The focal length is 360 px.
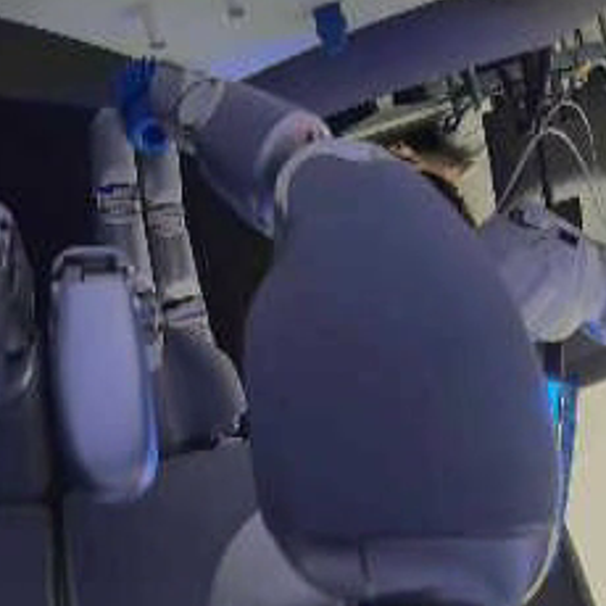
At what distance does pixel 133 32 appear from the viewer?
0.510ft

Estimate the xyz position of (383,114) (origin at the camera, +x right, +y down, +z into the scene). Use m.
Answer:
(0.389, -0.682, 1.540)

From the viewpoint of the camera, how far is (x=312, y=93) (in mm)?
438

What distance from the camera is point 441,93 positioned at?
4.818ft

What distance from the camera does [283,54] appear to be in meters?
0.27

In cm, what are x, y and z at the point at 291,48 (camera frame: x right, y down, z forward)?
(-0.6, -16.9, 26.6)

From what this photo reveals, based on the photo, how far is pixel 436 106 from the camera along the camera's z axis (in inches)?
57.58

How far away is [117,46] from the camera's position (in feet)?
0.53

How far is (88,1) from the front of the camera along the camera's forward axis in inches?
4.49

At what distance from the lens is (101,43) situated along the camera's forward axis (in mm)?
152

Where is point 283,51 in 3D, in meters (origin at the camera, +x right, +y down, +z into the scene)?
(-0.012, -0.168, 0.267)

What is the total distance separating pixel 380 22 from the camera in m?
0.26
